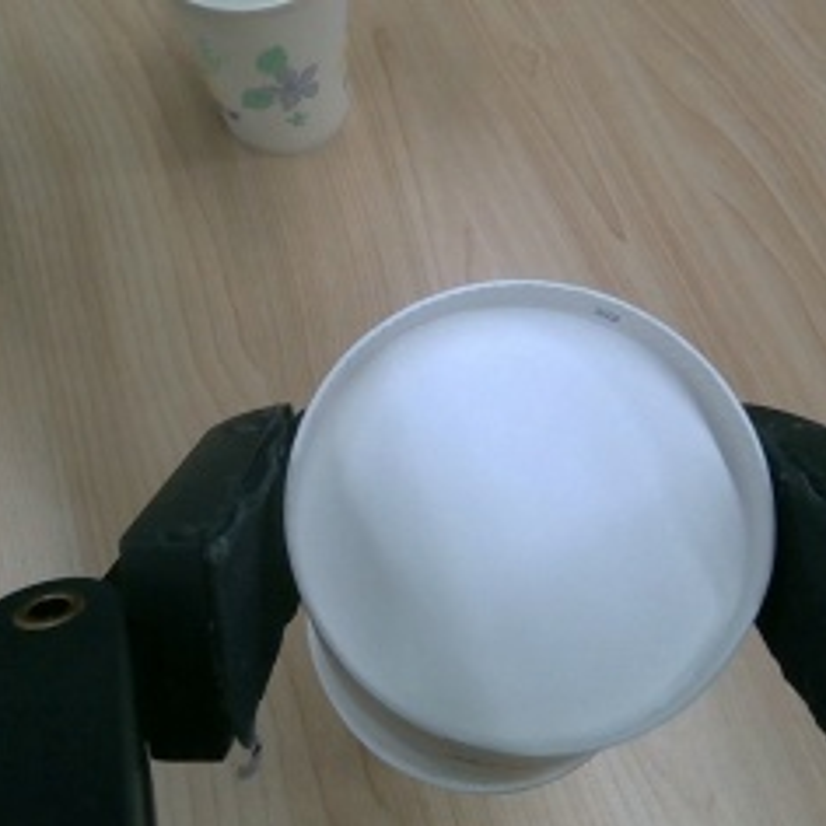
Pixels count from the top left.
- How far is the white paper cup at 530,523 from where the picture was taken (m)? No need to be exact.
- 0.08m
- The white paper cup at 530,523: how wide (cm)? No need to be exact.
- 5cm
